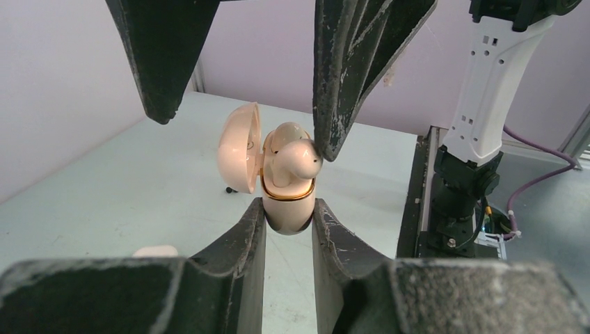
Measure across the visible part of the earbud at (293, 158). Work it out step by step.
Physical size ≈ 1.3 cm
Opposite edges: (289, 143), (299, 178)
Apparent size = √((299 − 289)² + (178 − 143)²) = 36 px
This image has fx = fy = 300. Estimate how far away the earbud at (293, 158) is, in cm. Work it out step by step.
Distance from the camera = focal length × physical size / apparent size = 300 × 1.3 / 36 = 10.8 cm
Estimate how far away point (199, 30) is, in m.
0.157
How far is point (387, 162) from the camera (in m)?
0.669
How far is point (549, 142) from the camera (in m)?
0.698
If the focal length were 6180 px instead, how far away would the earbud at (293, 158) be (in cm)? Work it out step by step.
Distance from the camera = focal length × physical size / apparent size = 6180 × 1.3 / 36 = 223.2 cm
